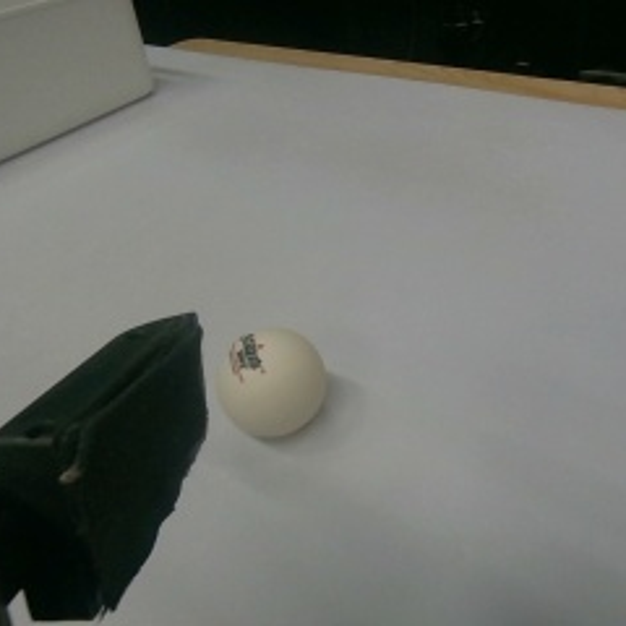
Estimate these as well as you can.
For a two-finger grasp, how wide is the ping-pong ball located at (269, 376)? I'd put it at 3.7 cm.
